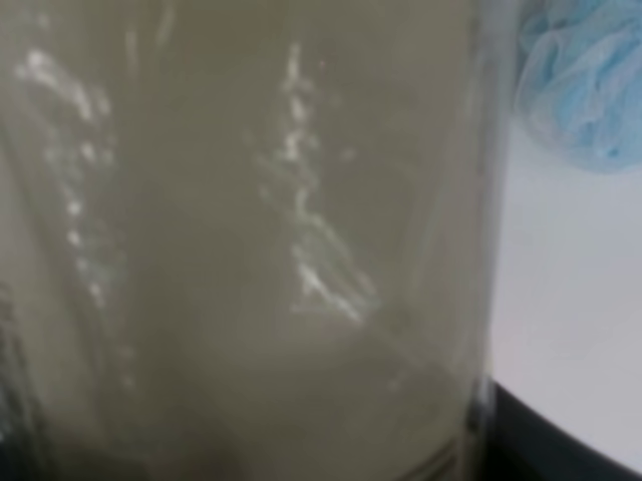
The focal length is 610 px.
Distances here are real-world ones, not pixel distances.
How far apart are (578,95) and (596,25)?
1.32 inches

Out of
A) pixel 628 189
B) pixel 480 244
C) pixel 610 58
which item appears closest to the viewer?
pixel 610 58

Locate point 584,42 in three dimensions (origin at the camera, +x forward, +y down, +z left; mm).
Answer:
(303, -103, -126)

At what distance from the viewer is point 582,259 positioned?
38.7cm

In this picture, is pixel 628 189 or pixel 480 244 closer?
pixel 480 244

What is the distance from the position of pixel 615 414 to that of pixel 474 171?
0.18 meters

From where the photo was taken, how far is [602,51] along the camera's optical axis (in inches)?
11.82

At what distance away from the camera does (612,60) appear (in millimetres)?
300

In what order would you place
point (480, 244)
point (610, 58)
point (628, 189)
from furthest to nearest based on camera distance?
1. point (628, 189)
2. point (480, 244)
3. point (610, 58)

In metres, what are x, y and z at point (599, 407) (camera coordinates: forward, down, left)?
(0.382, 0.095, -0.167)

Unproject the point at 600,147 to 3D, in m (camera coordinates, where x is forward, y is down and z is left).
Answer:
(0.336, -0.057, -0.148)

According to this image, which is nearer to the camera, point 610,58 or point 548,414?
point 610,58

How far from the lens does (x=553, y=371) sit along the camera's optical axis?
0.38 m

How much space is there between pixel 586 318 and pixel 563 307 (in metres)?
0.02

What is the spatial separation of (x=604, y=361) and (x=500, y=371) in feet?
0.22

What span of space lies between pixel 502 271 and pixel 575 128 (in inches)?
3.80

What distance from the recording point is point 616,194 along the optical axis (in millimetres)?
391

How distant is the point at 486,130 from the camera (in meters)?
0.34

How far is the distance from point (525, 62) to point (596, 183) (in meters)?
0.10

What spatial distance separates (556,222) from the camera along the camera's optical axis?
38.7cm

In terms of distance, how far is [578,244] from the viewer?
387mm

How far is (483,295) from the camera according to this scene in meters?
0.36
